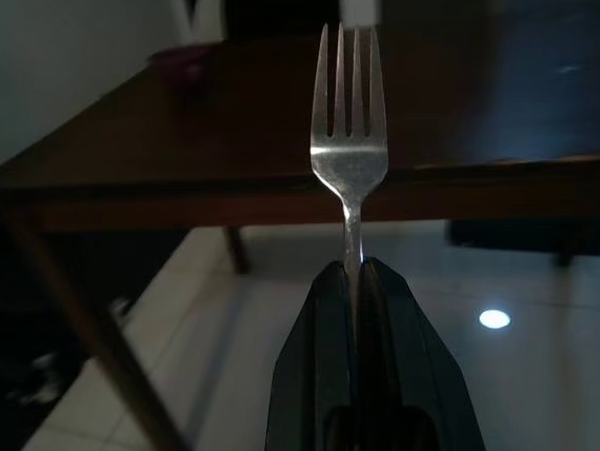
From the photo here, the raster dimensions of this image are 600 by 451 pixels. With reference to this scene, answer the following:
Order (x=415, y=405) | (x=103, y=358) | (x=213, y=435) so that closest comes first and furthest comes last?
(x=415, y=405) < (x=103, y=358) < (x=213, y=435)

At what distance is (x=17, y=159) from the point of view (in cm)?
52.5

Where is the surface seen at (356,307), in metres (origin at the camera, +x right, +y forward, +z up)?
(0.012, 0.095, -0.018)

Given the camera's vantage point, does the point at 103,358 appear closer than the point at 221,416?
Yes

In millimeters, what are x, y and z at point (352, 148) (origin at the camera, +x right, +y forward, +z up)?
(15, 123, 22)

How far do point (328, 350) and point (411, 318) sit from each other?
19 mm

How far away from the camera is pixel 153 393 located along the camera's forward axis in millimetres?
746

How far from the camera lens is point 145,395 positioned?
2.380 feet

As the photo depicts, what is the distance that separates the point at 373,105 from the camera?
0.427 ft

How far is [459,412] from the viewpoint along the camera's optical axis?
69mm

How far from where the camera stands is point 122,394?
689mm

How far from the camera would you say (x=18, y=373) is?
37.63 inches

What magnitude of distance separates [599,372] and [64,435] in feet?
3.678

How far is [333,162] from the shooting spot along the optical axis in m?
0.122

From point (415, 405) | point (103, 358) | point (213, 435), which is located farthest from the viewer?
point (213, 435)

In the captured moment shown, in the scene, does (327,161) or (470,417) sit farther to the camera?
(327,161)

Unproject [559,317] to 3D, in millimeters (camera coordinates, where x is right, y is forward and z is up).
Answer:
(598, 985, -212)

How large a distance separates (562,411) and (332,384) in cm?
96.4

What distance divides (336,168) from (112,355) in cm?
62.3

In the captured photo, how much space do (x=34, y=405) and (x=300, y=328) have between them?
113.5 centimetres

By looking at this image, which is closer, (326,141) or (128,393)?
(326,141)

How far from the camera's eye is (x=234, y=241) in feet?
4.037

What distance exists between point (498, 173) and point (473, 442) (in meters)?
0.320
